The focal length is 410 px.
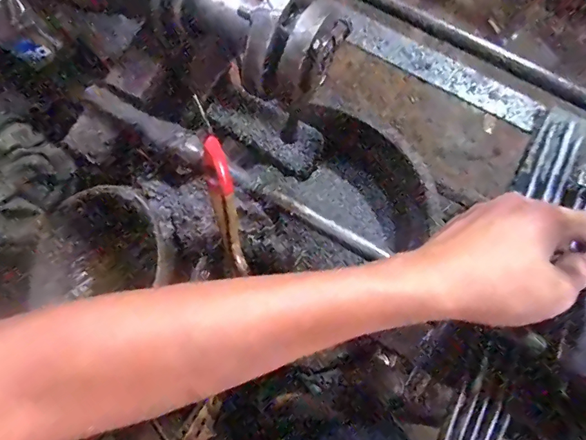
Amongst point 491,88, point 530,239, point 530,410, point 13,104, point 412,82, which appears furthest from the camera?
point 412,82

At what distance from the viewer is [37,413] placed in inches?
7.98

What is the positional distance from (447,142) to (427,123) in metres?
0.07

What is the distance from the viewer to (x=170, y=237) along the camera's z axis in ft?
1.13

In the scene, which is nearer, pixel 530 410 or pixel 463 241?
pixel 463 241

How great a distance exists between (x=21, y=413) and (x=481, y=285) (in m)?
0.25

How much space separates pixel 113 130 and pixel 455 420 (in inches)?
15.13

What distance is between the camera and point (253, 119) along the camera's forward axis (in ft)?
1.54

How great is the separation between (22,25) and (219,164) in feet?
0.76

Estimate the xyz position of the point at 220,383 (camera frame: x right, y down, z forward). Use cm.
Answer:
(-4.2, 9.4, 23.5)

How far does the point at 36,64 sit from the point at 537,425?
20.97 inches

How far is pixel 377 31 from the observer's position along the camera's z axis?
45.8cm

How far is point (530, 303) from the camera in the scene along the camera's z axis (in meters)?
0.23

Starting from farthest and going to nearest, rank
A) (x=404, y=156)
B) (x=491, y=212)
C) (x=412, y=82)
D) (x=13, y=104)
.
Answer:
(x=412, y=82) → (x=404, y=156) → (x=13, y=104) → (x=491, y=212)

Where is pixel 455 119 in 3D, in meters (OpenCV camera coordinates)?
(0.429, -0.265, 1.061)

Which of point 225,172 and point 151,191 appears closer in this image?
point 225,172

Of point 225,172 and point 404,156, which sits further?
point 404,156

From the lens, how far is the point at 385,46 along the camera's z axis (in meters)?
0.45

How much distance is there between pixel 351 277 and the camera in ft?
0.78

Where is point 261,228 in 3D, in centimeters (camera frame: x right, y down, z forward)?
(-2.6, 0.7, 33.2)

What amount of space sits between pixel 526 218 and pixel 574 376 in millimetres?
151

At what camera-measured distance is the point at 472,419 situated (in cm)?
33.9

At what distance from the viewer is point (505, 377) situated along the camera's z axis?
0.33 meters
